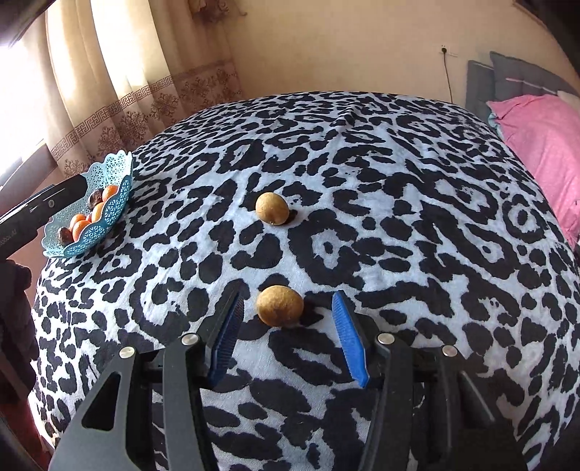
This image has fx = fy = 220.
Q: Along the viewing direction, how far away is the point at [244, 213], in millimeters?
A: Depth: 209 millimetres.
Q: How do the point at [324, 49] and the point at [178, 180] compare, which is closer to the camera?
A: The point at [178, 180] is nearer the lens.
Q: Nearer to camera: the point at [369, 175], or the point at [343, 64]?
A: Closer: the point at [369, 175]
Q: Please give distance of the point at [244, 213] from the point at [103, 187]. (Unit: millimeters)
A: Looks like 325 millimetres.
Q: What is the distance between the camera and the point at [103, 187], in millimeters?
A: Around 303 millimetres.
